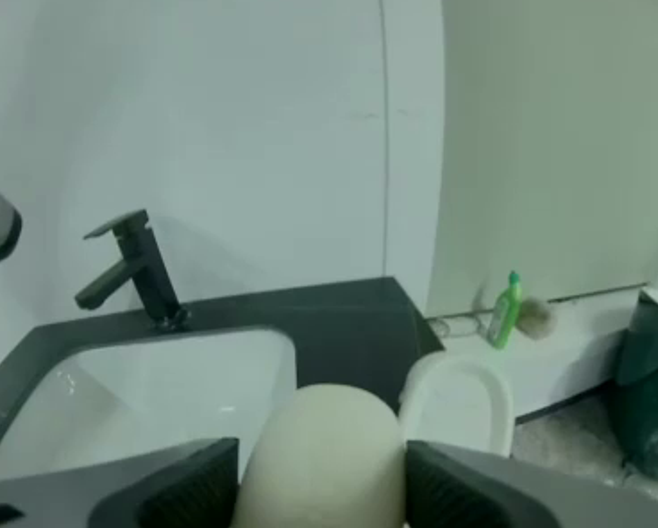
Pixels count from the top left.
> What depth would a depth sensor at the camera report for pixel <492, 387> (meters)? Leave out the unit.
0.168
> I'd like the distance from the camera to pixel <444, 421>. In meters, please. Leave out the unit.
0.163
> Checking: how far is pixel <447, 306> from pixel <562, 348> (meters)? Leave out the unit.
0.413
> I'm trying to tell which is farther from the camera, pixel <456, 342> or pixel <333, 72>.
pixel <456, 342>
